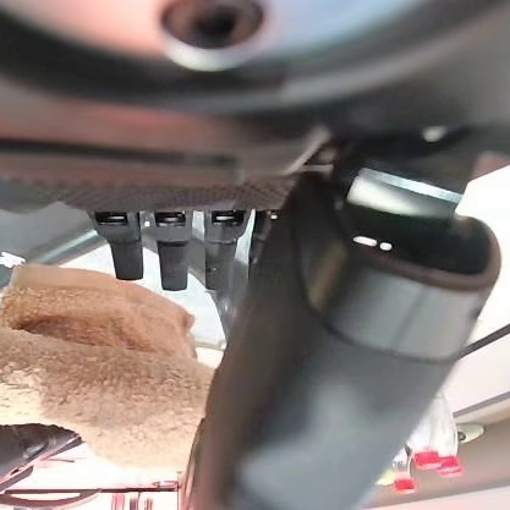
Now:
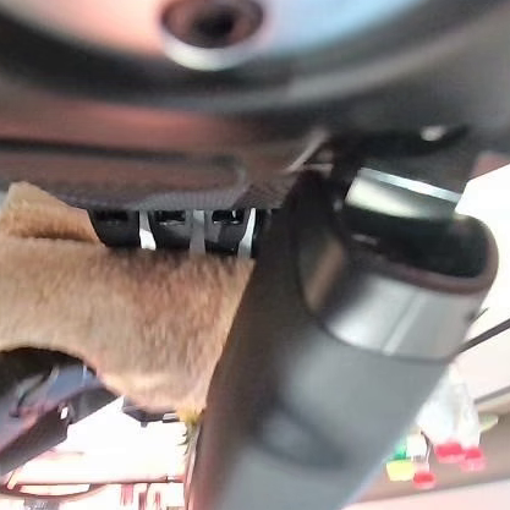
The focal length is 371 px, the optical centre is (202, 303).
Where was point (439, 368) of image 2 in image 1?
on the gripper
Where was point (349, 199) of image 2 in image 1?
on the gripper
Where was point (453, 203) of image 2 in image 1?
on the gripper
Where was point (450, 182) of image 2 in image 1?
on the gripper
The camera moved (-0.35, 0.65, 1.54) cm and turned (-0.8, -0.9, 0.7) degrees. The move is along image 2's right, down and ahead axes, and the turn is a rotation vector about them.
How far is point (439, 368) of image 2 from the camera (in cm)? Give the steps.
Match in image 1: it moves with the camera, so can't triangulate
Estimated depth ≈ 6.5 cm
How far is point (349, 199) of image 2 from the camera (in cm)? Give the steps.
Match in image 1: it moves with the camera, so can't triangulate
Estimated depth ≈ 5.8 cm
